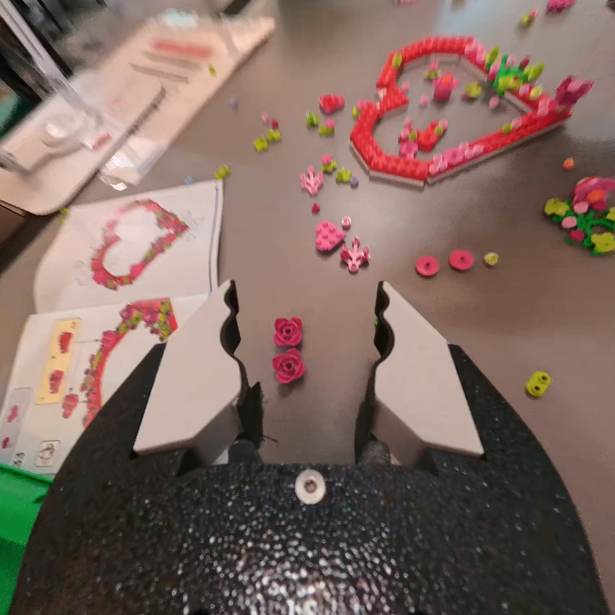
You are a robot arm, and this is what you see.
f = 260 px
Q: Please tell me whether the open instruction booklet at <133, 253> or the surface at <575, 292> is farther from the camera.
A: The open instruction booklet at <133, 253>.
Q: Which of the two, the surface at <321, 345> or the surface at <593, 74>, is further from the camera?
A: The surface at <593, 74>.
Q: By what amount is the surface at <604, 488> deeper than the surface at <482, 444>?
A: Roughly 7.4 centimeters.
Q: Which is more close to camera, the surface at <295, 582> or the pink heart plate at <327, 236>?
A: The surface at <295, 582>.
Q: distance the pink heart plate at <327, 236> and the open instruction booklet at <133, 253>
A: Roughly 17.6 centimeters.
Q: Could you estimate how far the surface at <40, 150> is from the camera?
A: Roughly 31.0 centimeters.
